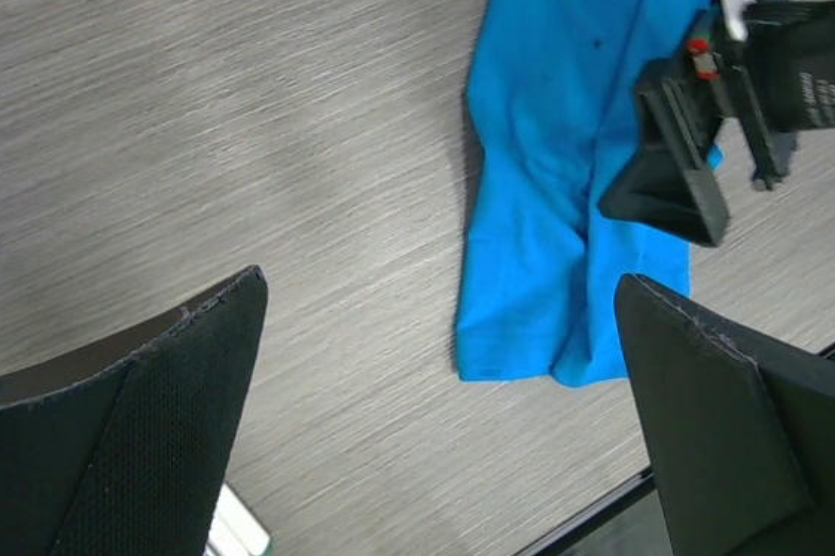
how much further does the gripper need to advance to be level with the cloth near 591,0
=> about 10.1 inches
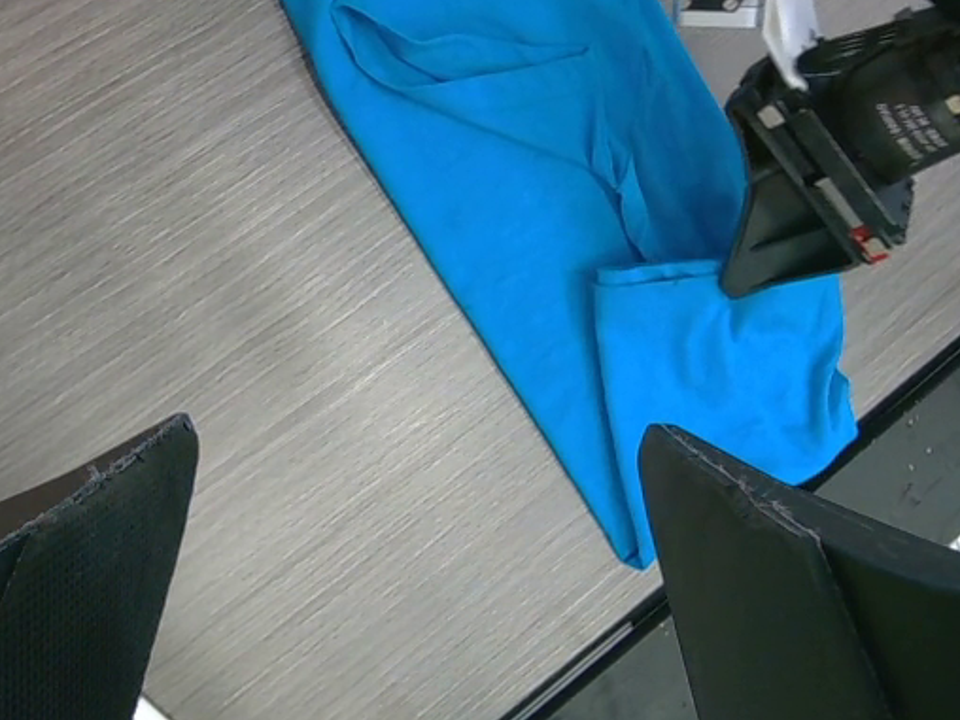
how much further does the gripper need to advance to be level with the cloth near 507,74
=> about 11.4 inches
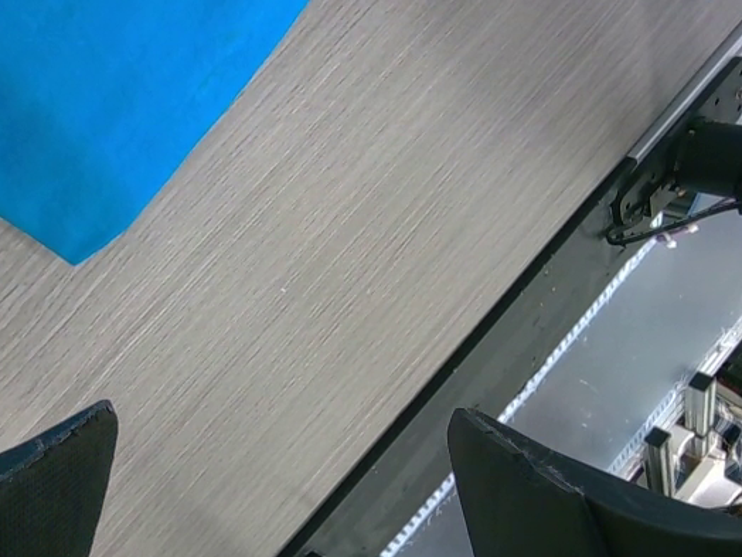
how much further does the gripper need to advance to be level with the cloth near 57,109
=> about 5.3 inches
